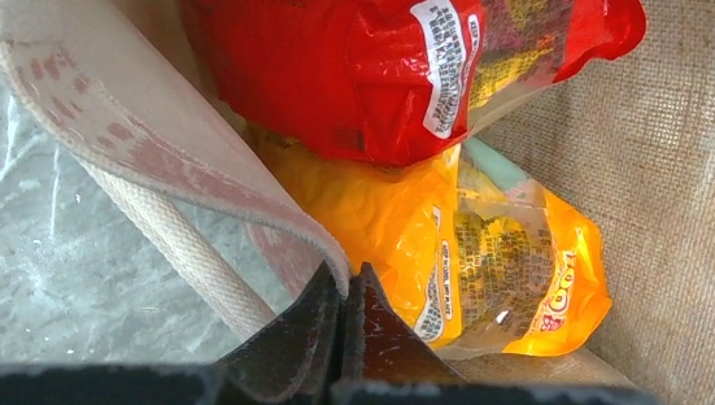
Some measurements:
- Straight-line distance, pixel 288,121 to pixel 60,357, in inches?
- ~8.7 inches
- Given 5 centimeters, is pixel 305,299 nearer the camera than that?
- no
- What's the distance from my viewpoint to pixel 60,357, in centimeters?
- ~31.9 centimeters
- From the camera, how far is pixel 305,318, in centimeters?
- ~10.0 centimeters
